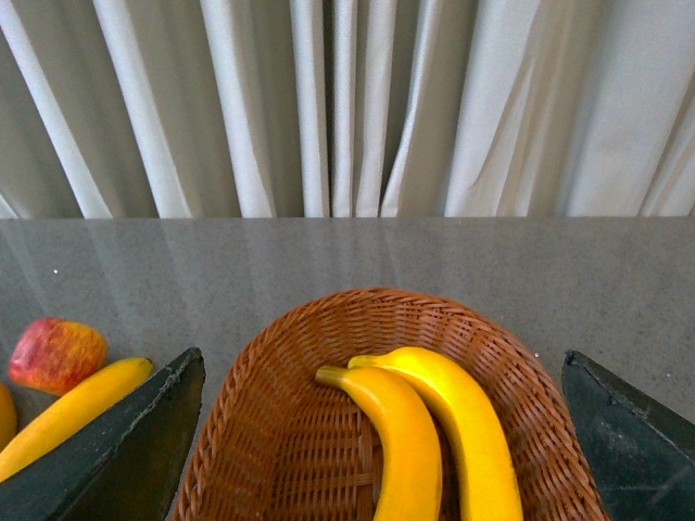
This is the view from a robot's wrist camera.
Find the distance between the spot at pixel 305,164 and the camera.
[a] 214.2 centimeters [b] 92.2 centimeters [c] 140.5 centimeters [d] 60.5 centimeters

d

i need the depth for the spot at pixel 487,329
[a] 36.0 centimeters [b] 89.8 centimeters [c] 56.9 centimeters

a

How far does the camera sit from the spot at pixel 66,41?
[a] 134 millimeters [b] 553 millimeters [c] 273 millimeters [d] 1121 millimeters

b

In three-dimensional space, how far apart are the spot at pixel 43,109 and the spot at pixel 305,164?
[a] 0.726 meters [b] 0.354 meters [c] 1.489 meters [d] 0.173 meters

b

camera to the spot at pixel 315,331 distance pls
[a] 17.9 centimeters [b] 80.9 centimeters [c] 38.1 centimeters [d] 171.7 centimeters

c

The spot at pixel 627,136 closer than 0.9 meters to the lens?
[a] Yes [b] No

a

